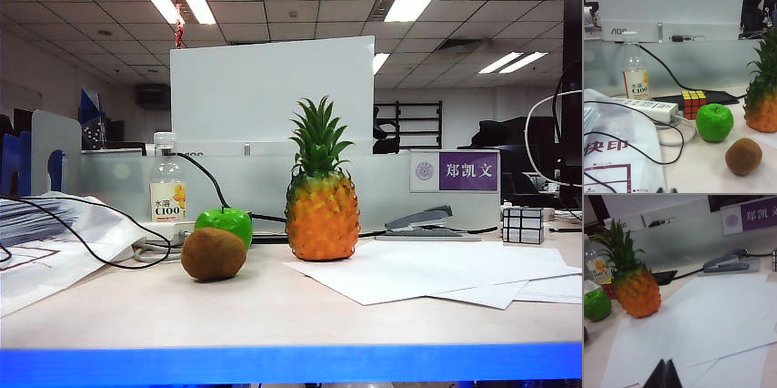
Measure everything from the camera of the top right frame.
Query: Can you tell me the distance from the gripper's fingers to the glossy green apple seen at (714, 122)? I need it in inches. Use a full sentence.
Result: From the fingertips, the distance to the glossy green apple seen at (714, 122) comes to 12.2 inches.
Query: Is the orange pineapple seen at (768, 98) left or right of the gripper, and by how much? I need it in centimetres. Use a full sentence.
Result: For the fingers to line up with the orange pineapple seen at (768, 98), the hand should shift 17.1 centimetres to the right.
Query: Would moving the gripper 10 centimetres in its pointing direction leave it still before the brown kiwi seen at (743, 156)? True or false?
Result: true
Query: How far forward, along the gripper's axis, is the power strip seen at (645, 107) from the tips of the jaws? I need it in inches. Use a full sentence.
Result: The forward offset of the power strip seen at (645, 107) from the gripper's fingertips along the gripper's axis is 14.3 inches.
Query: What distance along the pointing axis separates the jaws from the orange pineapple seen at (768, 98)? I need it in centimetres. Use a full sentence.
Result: In the pointing direction, the distance still to close between the jaws and the orange pineapple seen at (768, 98) is 31.8 centimetres.
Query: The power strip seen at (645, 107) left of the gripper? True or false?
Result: true
